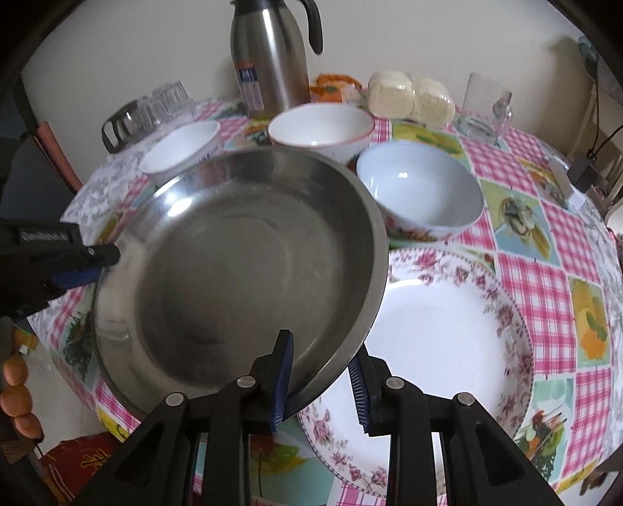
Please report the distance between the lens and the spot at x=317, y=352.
130 millimetres

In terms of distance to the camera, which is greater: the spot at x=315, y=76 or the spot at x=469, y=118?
the spot at x=315, y=76

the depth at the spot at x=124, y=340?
134 millimetres

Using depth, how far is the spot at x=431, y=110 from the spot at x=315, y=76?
300 millimetres

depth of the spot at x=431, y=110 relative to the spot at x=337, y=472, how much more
175 millimetres

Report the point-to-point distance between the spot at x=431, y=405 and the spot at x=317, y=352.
75 millimetres

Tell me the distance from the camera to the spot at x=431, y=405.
66 millimetres

